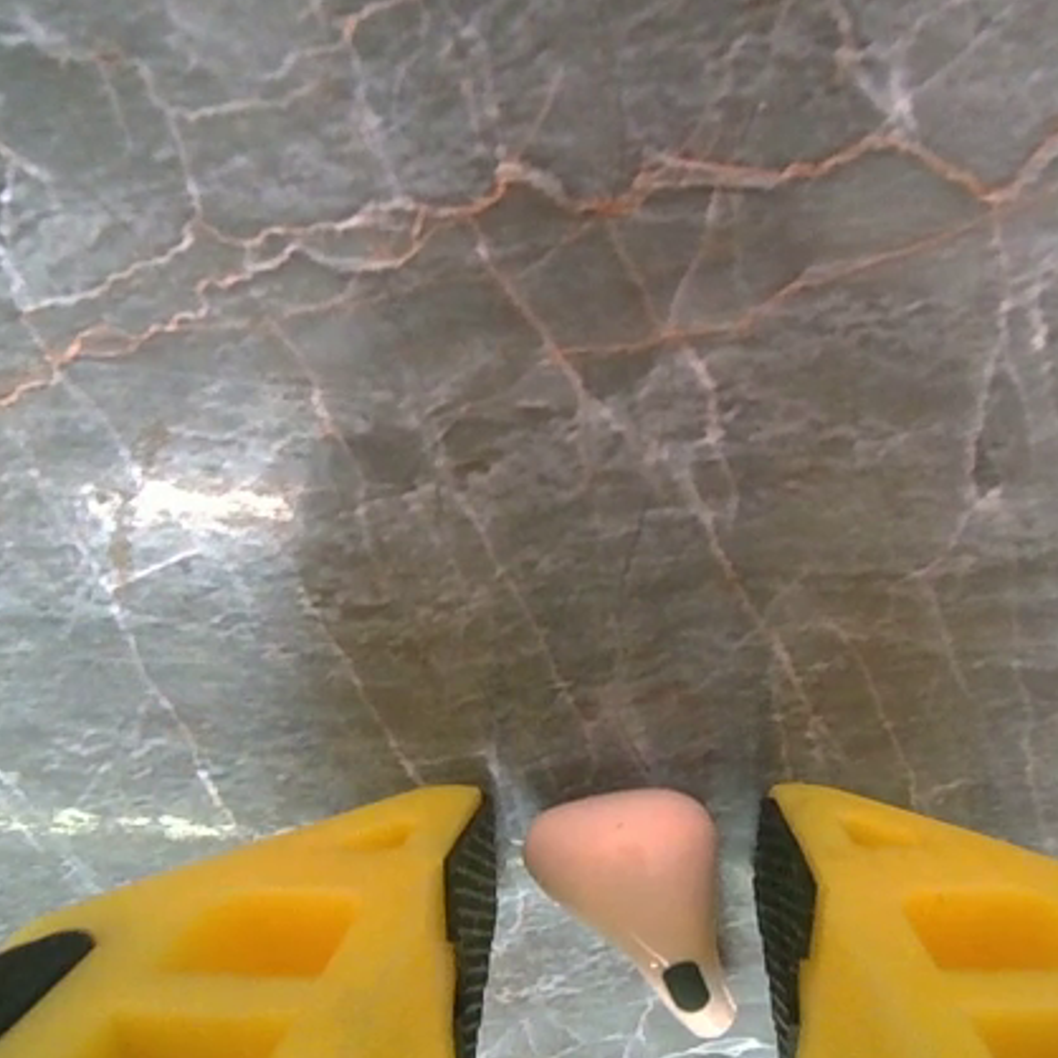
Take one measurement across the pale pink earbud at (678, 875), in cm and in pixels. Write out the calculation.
True span ≈ 1.3 cm
Edges: (614, 942), (714, 838)
Span in the image = sqrt((714 - 614)^2 + (942 - 838)^2) = 144 px
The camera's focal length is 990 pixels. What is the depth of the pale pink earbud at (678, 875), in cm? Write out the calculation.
Depth = focal length * true span / span in the image = 990 * 1.3 / 144 = 8.9 cm
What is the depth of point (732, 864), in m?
0.09
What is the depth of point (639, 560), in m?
0.08
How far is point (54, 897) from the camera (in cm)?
9.8
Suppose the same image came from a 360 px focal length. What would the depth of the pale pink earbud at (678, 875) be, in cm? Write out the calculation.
Depth = focal length * true span / span in the image = 360 * 1.3 / 144 = 3.2 cm
